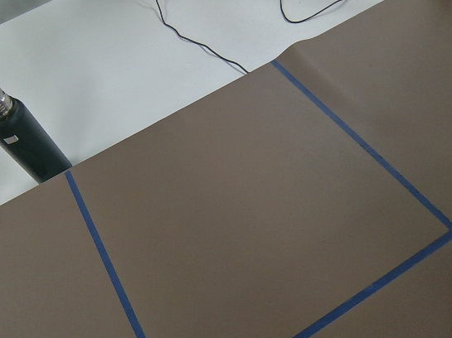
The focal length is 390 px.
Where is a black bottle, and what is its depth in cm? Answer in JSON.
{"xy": [6, 118], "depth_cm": 57.1}
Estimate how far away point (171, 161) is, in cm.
60.3
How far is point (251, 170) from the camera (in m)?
0.574
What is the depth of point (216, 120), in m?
0.632
